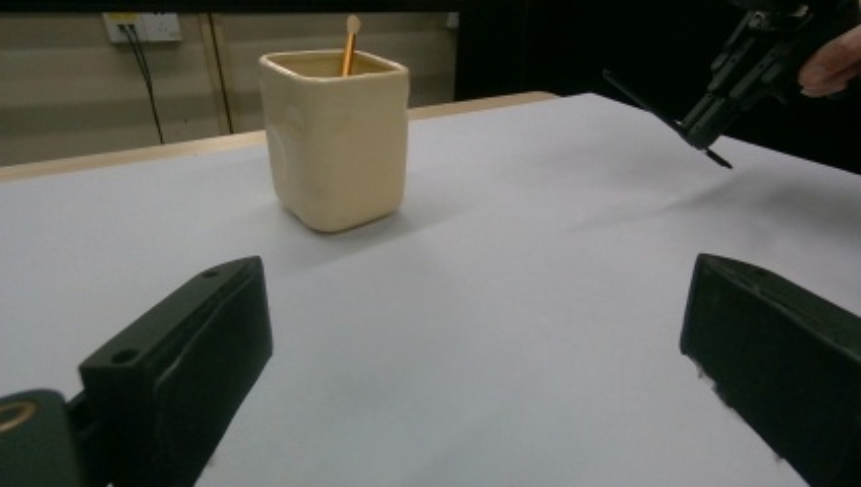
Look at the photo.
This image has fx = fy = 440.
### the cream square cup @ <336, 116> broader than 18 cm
no

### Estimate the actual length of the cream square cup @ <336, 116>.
13.8 cm

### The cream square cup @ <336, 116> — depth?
26.9 cm

